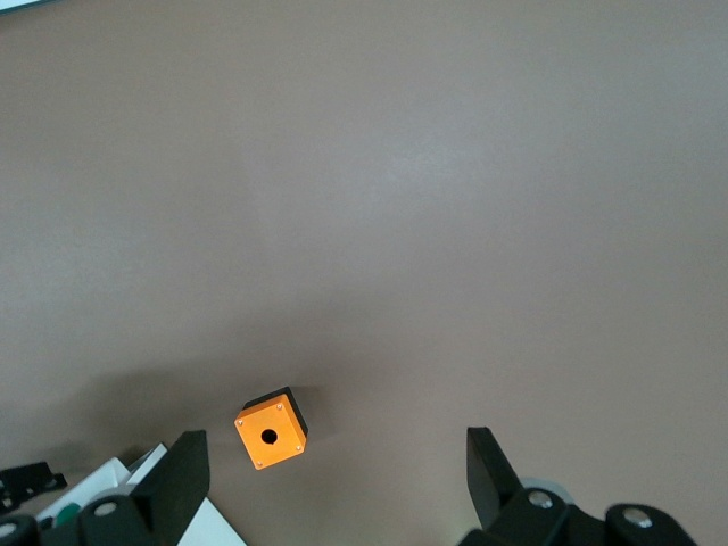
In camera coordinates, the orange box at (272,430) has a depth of 60.9 centimeters.
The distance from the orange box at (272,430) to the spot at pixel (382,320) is 21.8 centimeters.
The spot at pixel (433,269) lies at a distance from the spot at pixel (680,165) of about 38.2 centimeters.
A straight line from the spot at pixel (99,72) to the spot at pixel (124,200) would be 17.6 centimeters long.
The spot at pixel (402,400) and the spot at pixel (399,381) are 3.0 centimeters apart.
